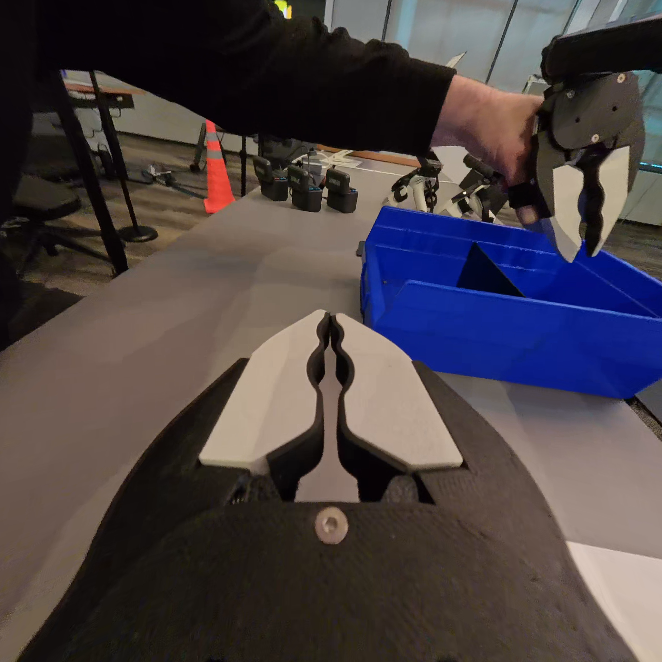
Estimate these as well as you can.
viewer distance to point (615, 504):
7.9 inches
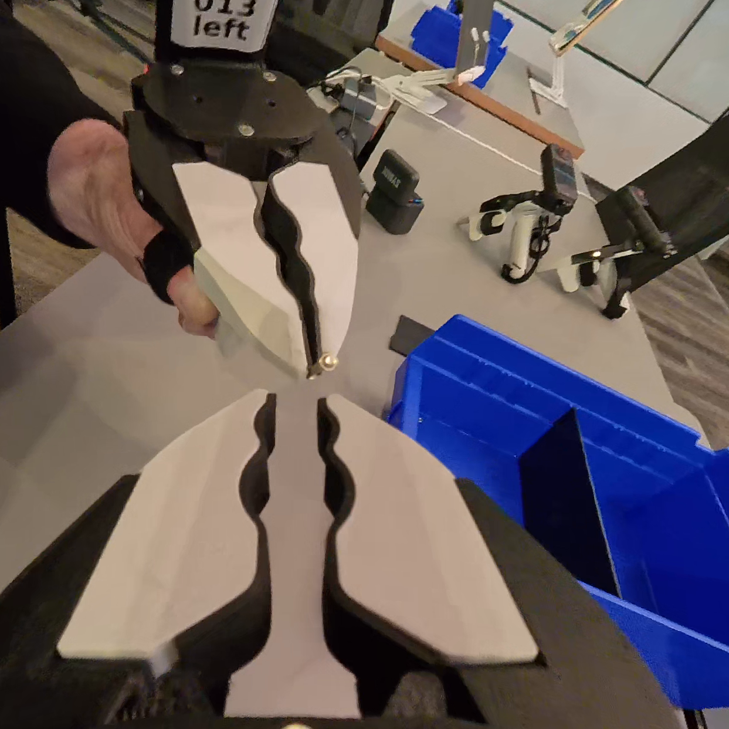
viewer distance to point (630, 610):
10.4 inches
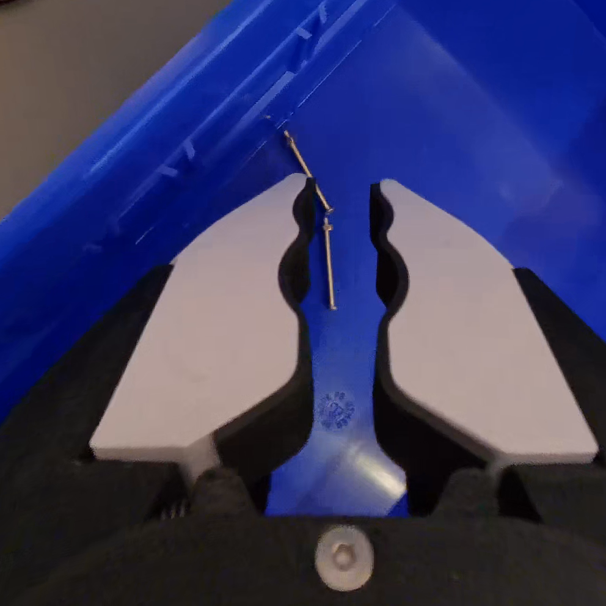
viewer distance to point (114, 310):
3.5 inches
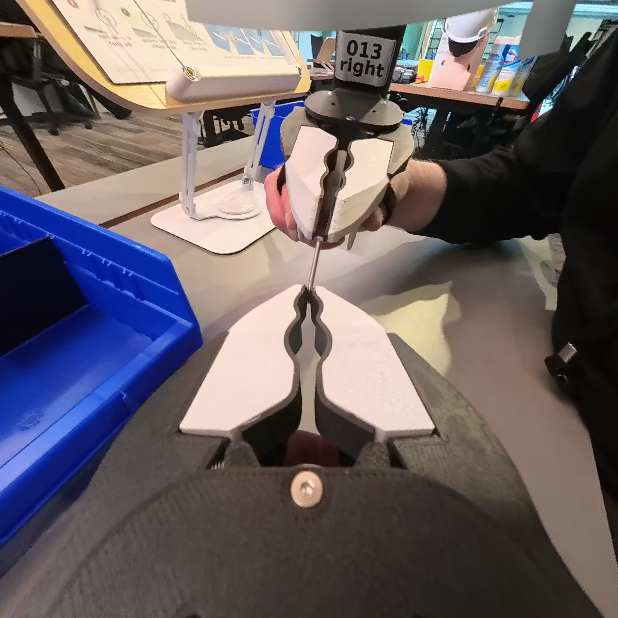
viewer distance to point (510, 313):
12.0 inches
